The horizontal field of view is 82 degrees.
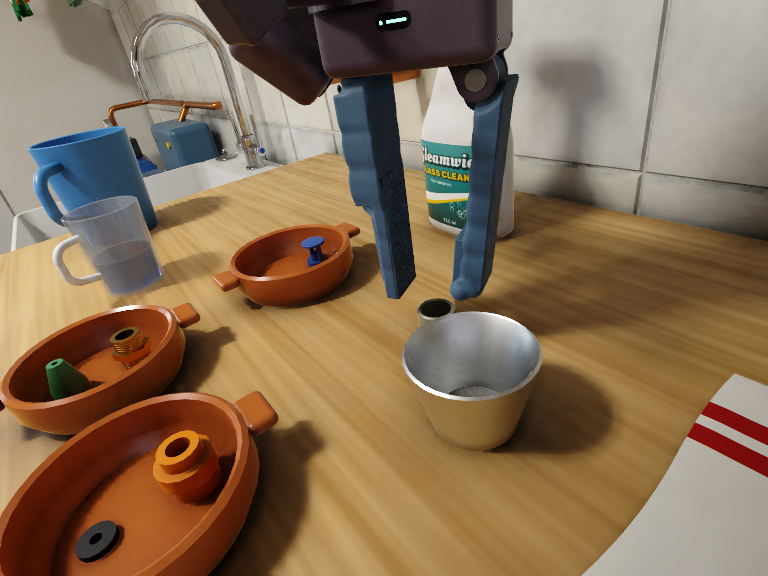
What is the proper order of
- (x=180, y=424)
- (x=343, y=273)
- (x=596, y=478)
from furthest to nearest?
1. (x=343, y=273)
2. (x=180, y=424)
3. (x=596, y=478)

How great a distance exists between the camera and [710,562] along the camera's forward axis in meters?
0.178

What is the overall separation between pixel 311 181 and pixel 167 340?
48.6 centimetres

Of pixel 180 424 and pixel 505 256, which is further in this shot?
pixel 505 256

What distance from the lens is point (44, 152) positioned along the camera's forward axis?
1.814 feet

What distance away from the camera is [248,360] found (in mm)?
343

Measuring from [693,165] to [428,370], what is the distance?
33.8 cm

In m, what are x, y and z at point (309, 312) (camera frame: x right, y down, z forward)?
(-0.066, 0.022, 0.391)

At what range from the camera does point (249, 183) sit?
31.69 inches

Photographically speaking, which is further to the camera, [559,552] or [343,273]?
[343,273]

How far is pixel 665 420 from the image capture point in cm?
24.0

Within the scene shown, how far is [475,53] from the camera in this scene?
8.21 inches

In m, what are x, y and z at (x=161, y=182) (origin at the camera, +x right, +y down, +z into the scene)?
(-0.645, -0.306, 1.278)

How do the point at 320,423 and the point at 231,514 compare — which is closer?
the point at 231,514

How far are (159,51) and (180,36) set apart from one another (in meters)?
0.336

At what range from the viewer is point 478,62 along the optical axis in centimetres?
21.4

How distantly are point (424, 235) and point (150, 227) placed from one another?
426mm

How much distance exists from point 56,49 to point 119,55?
245 mm

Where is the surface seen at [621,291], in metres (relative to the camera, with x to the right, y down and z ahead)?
(0.187, 0.003, 0.348)

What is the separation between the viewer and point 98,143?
56.9 cm

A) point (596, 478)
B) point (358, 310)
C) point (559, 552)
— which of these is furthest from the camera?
point (358, 310)

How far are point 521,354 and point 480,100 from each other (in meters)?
0.139

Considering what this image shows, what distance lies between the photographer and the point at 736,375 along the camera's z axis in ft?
0.844
